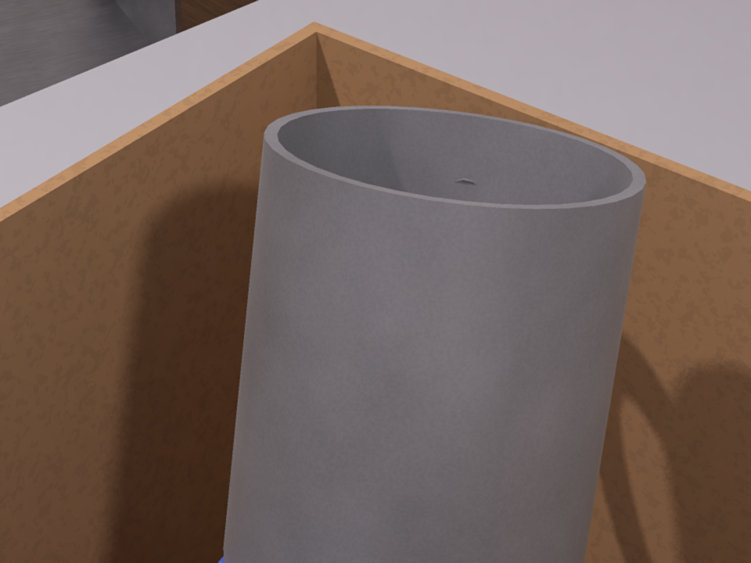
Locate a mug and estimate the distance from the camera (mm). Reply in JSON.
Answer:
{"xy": [428, 338], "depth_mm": 408}

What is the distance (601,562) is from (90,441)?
166mm

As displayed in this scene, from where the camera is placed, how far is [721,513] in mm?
558

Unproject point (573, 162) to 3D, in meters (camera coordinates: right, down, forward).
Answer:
(0.048, -0.029, 0.469)

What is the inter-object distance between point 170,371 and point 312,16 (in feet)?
1.62

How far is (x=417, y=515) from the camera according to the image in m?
0.42

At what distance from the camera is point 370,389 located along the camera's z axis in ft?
1.36

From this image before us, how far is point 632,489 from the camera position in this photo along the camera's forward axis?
57.6 cm

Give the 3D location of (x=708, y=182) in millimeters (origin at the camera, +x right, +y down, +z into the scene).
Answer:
(88, -26, 505)

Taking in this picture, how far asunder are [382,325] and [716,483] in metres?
0.18

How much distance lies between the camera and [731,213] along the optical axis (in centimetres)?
50.4

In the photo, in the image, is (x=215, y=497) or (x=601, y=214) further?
(x=215, y=497)

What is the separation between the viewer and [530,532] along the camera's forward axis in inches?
16.96

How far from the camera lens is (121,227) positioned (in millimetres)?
526

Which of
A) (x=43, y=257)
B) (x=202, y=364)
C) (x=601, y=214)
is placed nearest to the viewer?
(x=601, y=214)

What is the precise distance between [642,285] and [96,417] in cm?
16.0

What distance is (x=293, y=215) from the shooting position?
16.45 inches

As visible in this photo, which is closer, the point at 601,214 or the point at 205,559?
the point at 601,214
